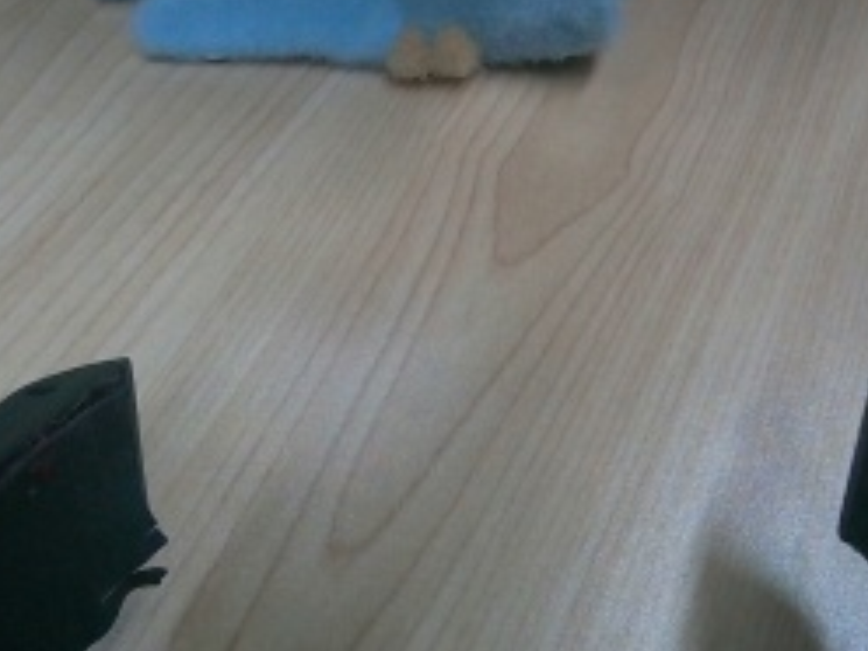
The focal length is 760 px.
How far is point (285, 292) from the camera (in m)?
0.132
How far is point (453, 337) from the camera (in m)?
0.127
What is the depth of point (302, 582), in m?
0.105
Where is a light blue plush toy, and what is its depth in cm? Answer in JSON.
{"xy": [425, 12], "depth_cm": 15.7}
